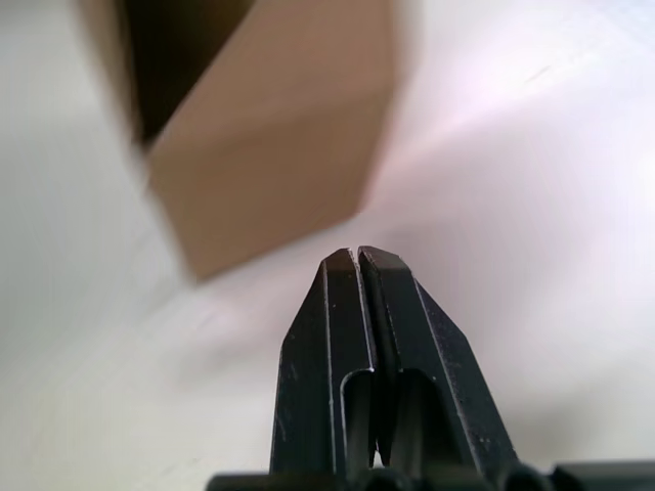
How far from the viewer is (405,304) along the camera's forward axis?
0.071m

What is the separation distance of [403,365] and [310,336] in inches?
0.62

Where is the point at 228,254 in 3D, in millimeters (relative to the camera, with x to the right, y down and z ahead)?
(-31, 3, 124)

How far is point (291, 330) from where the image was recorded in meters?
0.069

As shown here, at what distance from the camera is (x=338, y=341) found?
64mm

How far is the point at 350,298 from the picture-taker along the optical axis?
0.072 meters

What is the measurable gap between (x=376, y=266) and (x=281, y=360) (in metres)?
0.027

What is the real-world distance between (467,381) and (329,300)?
0.086 ft

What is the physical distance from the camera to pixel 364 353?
6.2 cm

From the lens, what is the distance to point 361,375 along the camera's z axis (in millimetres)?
60

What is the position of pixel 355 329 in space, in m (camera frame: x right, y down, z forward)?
(0.005, 0.014, 0.066)

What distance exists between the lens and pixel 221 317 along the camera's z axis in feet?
0.398

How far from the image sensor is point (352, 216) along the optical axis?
0.134m

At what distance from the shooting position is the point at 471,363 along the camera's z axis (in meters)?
0.063

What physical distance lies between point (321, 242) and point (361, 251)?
4.1 centimetres

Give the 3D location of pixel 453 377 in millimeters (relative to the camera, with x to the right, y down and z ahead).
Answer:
(19, 20, 60)
